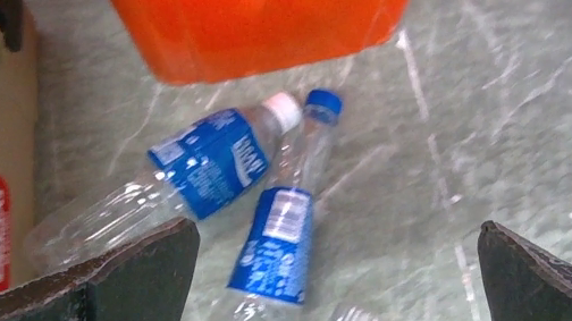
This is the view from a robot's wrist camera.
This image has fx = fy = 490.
Question: left or right of the jaws: the bottle near (208, 162)
Answer: left

